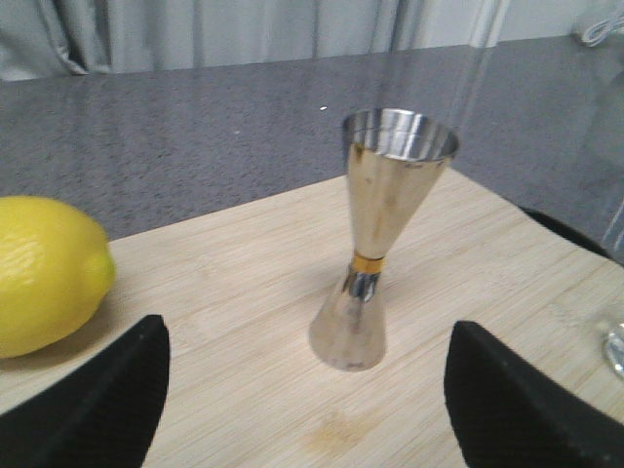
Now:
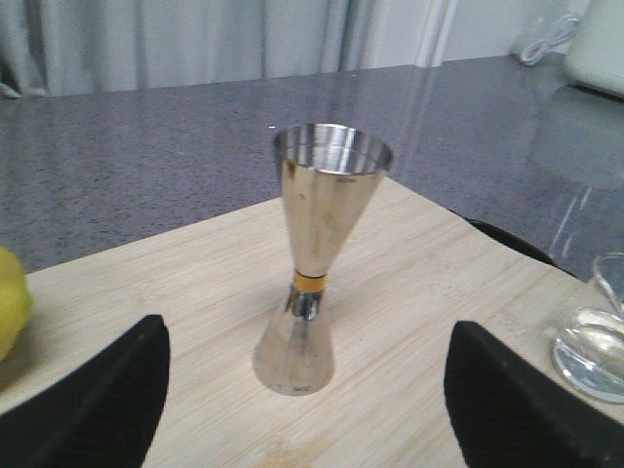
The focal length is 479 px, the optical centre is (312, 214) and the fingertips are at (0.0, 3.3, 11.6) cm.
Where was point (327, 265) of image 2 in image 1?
[386, 248]
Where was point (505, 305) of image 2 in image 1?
[557, 296]
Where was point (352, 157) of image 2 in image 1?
[417, 143]
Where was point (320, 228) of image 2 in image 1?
[382, 212]
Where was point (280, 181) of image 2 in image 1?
[347, 165]
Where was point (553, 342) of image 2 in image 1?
[605, 336]
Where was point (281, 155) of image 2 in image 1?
[348, 139]
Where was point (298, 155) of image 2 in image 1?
[365, 139]
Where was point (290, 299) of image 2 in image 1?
[347, 280]
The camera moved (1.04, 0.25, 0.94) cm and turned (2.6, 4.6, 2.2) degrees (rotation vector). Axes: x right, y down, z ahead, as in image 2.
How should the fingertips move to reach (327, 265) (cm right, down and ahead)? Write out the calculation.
Same point in image 1: (386, 248)
Lens distortion: small
Corrected for the turn = (386, 248) rotated by (-2.6, -4.6, -2.2) degrees = (349, 267)
Shift in x = 349 − 327 = 22 px
Pixels from centre = 349 − 312 = 37 px
Depth = (focal length × move right − pixels from centre × move ahead) ÷ shift = (479 × 1.04 − 37 × 0.94) ÷ 22 = (498.16 − 34.78) ÷ 22 = 463.38 ÷ 22 = 21.1 cm
Right of the camera = (x − centre x) × depth ÷ focal length = (327 − 312) × 21.1 ÷ 479 = 0.7 cm
Down from the camera = (y − centre y) × depth ÷ focal length = (265 − 214) × 21.1 ÷ 479 = 2.2 cm
Offset = (right, down, depth) − fingertips = (0.7, 2.2, 21.1) − (0.0, 3.3, 11.6) = (0.7, -1.1, 9.5) cm
Between the fingers? no
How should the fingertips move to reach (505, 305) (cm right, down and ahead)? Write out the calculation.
Same point in image 1: (557, 296)
Lens distortion: small
Corrected for the turn = (557, 296) rotated by (-2.6, -4.6, -2.2) degrees = (515, 307)
Shift in x = 515 − 505 = 10 px
Pixels from centre = 515 − 312 = 203 px
Depth = (focal length × move right − pixels from centre × move ahead) ÷ shift = (479 × 1.04 − 203 × 0.94) ÷ 10 = (498.16 − 190.82) ÷ 10 = 307.34 ÷ 10 = 30.7 cm
Right of the camera = (x − centre x) × depth ÷ focal length = (505 − 312) × 30.7 ÷ 479 = 12.4 cm
Down from the camera = (y − centre y) × depth ÷ focal length = (305 − 214) × 30.7 ÷ 479 = 5.8 cm
Offset = (right, down, depth) − fingertips = (12.4, 5.8, 30.7) − (0.0, 3.3, 11.6) = (12.4, 2.5, 19.1) cm
Between the fingers? no
